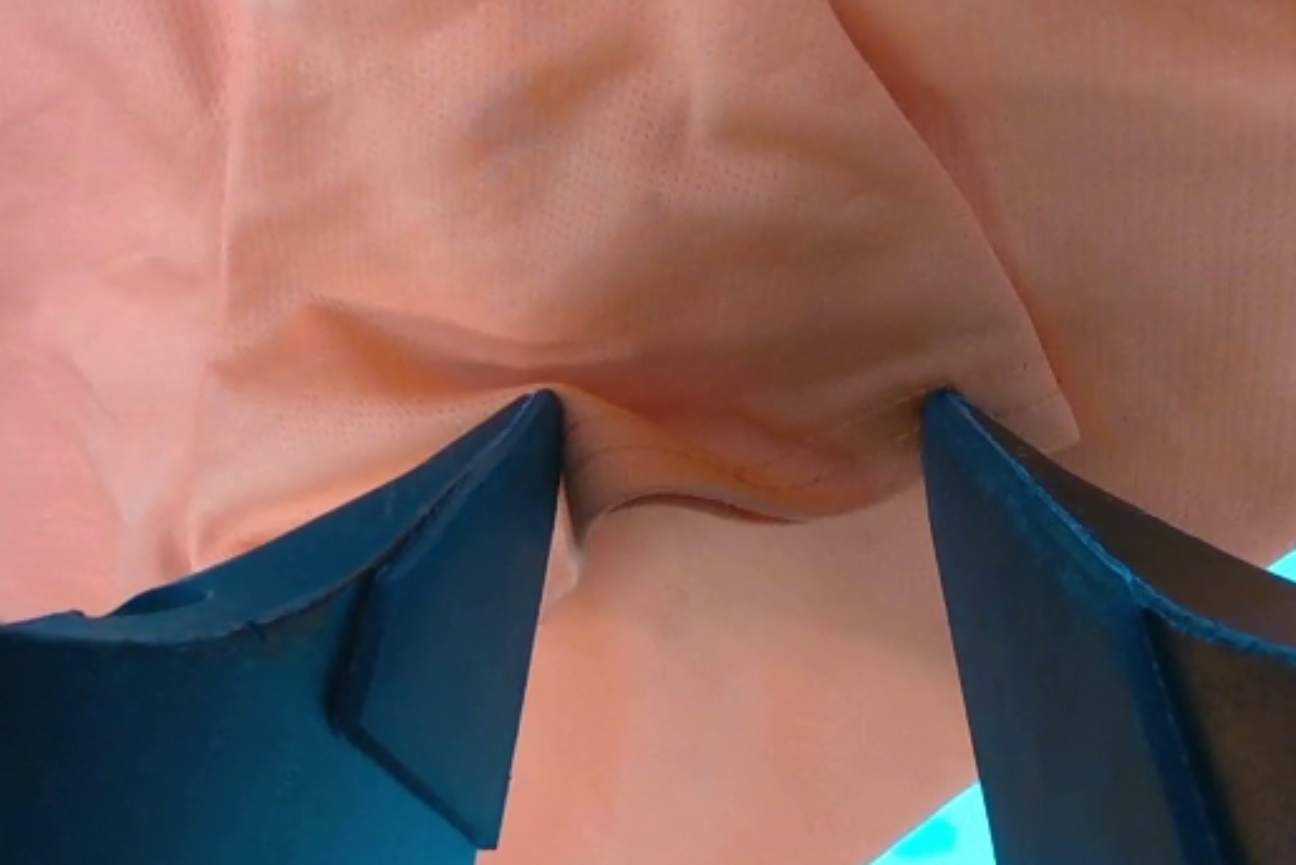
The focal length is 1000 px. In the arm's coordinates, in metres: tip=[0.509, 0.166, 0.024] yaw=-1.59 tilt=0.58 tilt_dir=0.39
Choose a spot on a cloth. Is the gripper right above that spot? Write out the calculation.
Cloth: at (742, 66)
Going straight down, the gripper lands at: (739, 417)
Error right in the image ~ 0.003 m
Error up in the image ~ 0.052 m
Image right, in the arm's axes = (cos(yaw), sin(yaw)) = (cos(-1.59), sin(-1.59)) = (-0.019, -1.000)
Image up, in the arm's axes = (-sin(yaw), cos(yaw)) = (1.000, -0.019)
Move = error right * image right + error up * image up = 0.003 * (-0.019, -1.000) + 0.052 * (1.000, -0.019) = (0.052, -0.004) m
New position = tip + move = (0.509, 0.166) + (0.052, -0.004) = (0.561, 0.162) m
Distance to move = sqrt(0.052**2 + (-0.004)**2) = 0.052 m
Lined up (within 0.02 m)? 0.052 >= 0.02, so no
